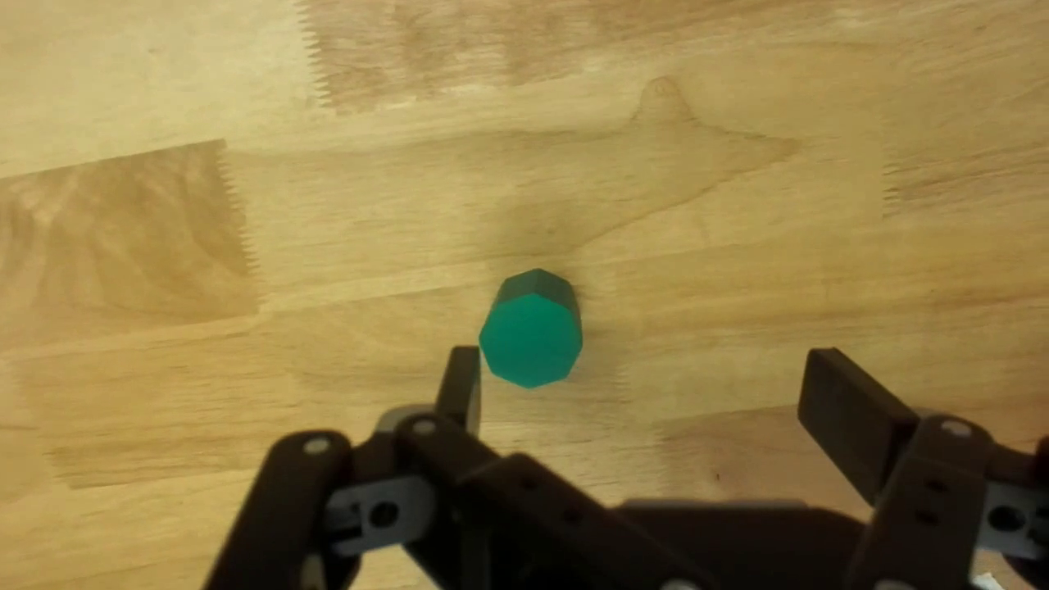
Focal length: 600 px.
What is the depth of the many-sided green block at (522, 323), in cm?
22.4
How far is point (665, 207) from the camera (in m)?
0.249
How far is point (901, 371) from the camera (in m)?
0.263
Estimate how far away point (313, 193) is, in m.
0.256
